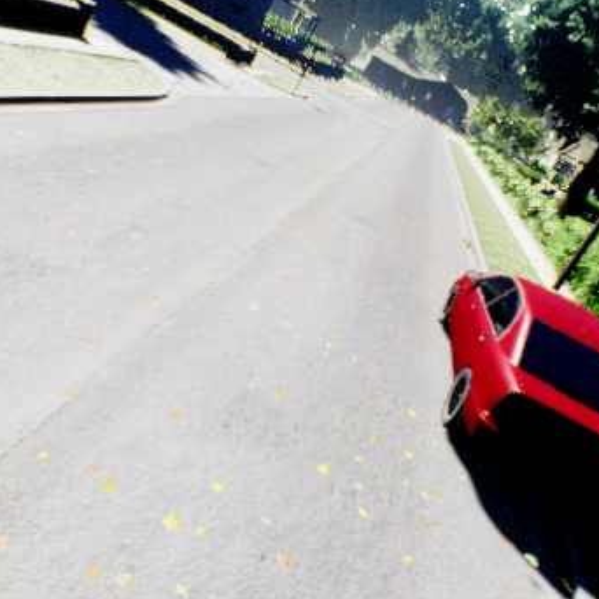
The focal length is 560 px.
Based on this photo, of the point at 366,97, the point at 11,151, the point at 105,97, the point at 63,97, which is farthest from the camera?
the point at 366,97

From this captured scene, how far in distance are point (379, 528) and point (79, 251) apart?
3933mm

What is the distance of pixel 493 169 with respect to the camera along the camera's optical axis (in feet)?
130

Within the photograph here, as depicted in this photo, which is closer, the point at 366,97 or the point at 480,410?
the point at 480,410

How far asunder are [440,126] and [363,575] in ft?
257

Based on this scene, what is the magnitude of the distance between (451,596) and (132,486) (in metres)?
2.51

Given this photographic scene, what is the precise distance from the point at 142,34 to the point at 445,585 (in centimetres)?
2088

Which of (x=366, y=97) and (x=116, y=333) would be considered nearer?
(x=116, y=333)

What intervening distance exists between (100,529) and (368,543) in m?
2.00

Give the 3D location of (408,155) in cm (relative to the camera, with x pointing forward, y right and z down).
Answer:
(2771, 568, -752)

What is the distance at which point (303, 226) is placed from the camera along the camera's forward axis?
10.1m

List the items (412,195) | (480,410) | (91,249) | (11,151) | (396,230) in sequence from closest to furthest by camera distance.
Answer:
(480,410)
(91,249)
(11,151)
(396,230)
(412,195)

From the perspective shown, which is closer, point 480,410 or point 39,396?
point 39,396

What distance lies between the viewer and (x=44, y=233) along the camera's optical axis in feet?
19.5

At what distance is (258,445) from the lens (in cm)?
488

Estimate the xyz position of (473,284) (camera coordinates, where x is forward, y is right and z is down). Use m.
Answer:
(8.36, 2.64, -0.27)

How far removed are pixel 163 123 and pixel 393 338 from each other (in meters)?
6.93

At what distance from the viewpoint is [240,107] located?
16.8 metres

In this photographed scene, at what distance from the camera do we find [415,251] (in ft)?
40.7

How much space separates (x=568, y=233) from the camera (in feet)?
63.7

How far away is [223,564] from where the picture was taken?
3.86 meters

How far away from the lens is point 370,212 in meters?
13.4

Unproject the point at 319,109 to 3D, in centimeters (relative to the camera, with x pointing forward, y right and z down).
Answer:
(2602, 102, -928)
